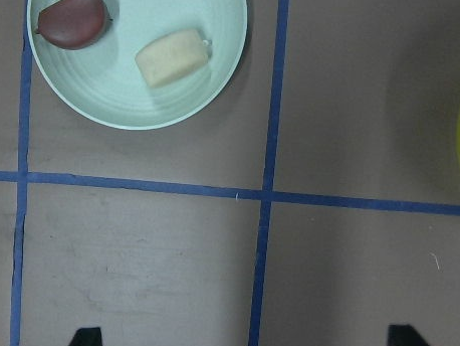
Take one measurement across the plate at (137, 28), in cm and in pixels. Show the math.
True size ≈ 19.9 cm
Edges: (28, 28), (246, 28)
Apparent size = 246 − 28 = 218 px
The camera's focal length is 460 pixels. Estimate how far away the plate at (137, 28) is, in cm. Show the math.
Distance = focal length × true size ÷ apparent size = 460 × 19.9 ÷ 218 = 42.0 cm
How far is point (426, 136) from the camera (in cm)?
44.0
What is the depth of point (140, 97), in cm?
44.3
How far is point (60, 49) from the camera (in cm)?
43.9
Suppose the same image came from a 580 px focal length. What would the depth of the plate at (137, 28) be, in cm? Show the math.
Distance = focal length × true size ÷ apparent size = 580 × 19.9 ÷ 218 = 52.9 cm
